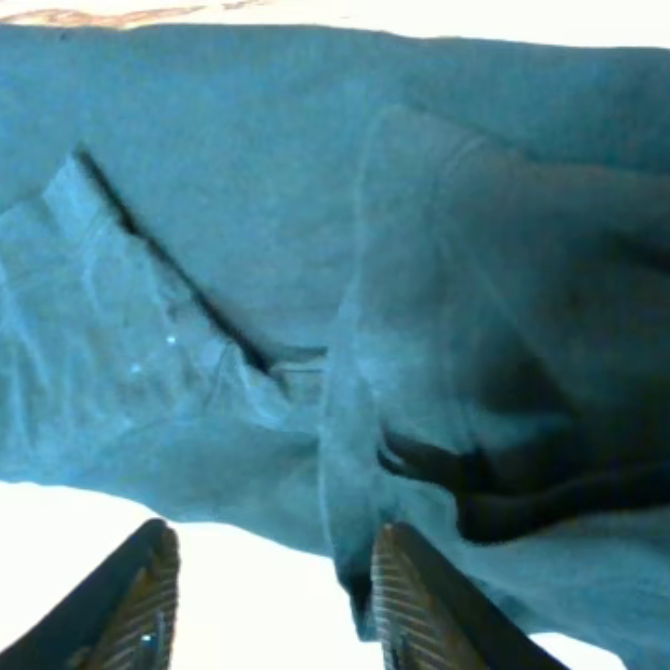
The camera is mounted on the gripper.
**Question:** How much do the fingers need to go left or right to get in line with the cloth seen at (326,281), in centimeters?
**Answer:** right: 1.3

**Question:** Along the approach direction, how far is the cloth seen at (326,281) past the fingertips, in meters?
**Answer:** 0.072

